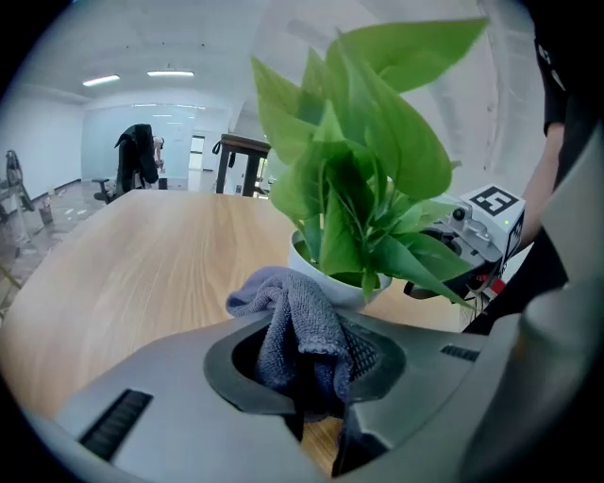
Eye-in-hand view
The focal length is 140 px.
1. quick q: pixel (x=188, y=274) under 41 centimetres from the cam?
yes
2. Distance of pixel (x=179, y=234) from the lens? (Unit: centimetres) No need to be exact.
25
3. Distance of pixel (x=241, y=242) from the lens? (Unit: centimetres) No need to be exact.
29
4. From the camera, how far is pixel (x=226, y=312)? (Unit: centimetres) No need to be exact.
15
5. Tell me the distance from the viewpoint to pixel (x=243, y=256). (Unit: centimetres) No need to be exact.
26
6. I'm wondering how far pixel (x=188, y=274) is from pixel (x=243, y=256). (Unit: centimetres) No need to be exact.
10
